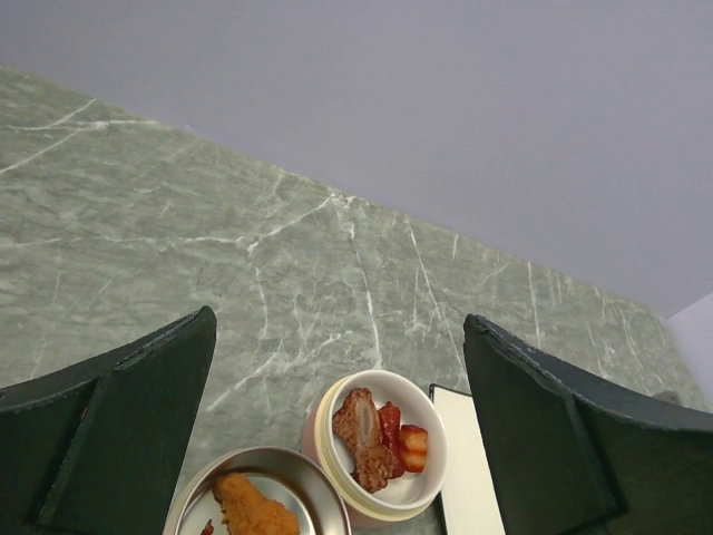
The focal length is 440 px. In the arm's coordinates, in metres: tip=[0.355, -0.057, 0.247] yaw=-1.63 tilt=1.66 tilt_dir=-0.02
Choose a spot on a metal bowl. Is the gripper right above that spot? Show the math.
Metal bowl: at (285, 476)
Spot straight below the gripper: (199, 501)
Offset right in the image ~ 0.055 m
Offset up in the image ~ 0.023 m
Image right, in the arm's axes = (cos(yaw), sin(yaw)) = (cos(-1.63), sin(-1.63)) = (-0.059, -0.998)
Image up, in the arm's axes = (-sin(yaw), cos(yaw)) = (0.998, -0.059)
Move = offset right * image right + offset up * image up = 0.055 * (-0.059, -0.998) + 0.023 * (0.998, -0.059) = (0.020, -0.056) m
Goal = tip + move = (0.355, -0.057) + (0.020, -0.056) = (0.375, -0.113) m
Length of the move = sqrt(0.020**2 + (-0.056)**2) = 0.059 m
Lined up (within 0.02 m)? 0.059 >= 0.02, so no
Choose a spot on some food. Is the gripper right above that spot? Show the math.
Food: at (387, 448)
Spot straight below the gripper: (199, 501)
Offset right in the image ~ 0.125 m
Offset up in the image ~ 0.049 m
Image right, in the arm's axes = (cos(yaw), sin(yaw)) = (cos(-1.63), sin(-1.63)) = (-0.059, -0.998)
Image up, in the arm's axes = (-sin(yaw), cos(yaw)) = (0.998, -0.059)
Move = offset right * image right + offset up * image up = 0.125 * (-0.059, -0.998) + 0.049 * (0.998, -0.059) = (0.042, -0.128) m
Goal = tip + move = (0.355, -0.057) + (0.042, -0.128) = (0.397, -0.185) m
Length of the move = sqrt(0.042**2 + (-0.128)**2) = 0.135 m
Lined up (within 0.02 m)? 0.135 >= 0.02, so no
